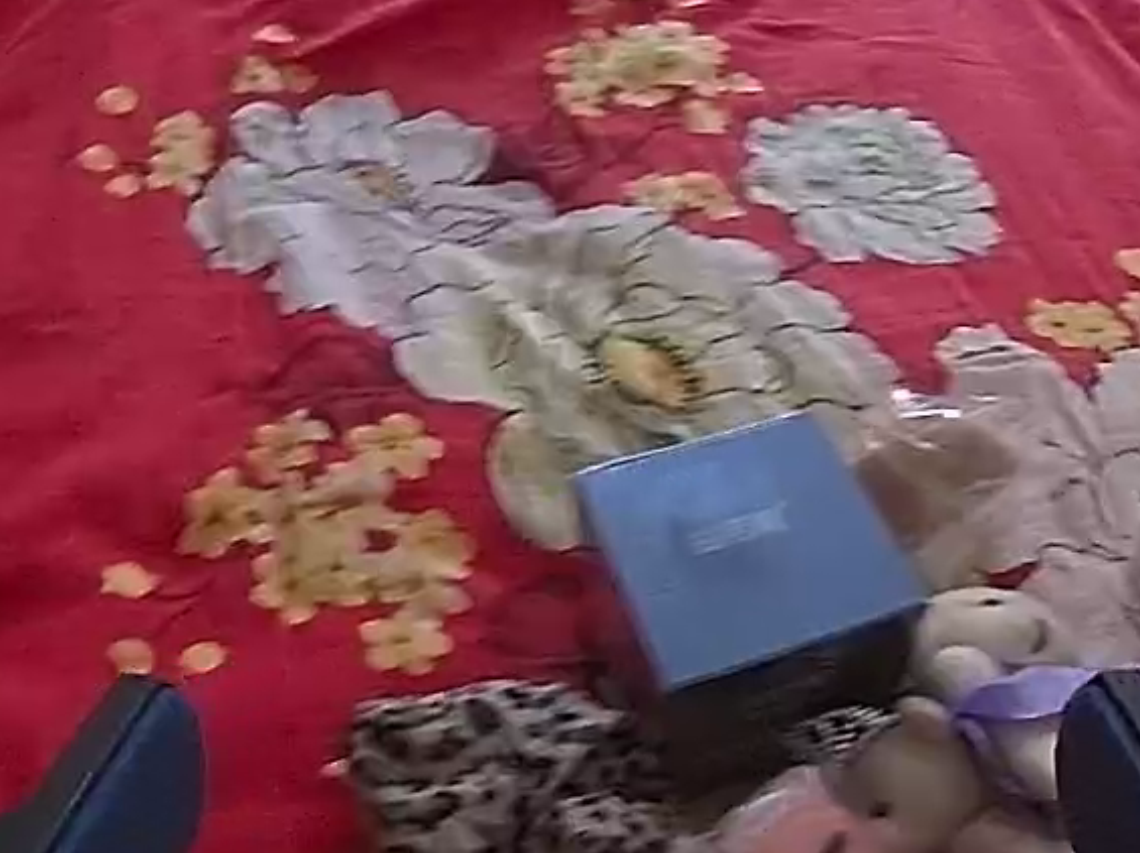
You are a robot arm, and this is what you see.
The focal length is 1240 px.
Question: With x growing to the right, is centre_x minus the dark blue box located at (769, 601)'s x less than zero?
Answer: yes

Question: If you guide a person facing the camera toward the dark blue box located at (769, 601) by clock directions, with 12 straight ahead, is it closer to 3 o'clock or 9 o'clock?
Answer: 9 o'clock

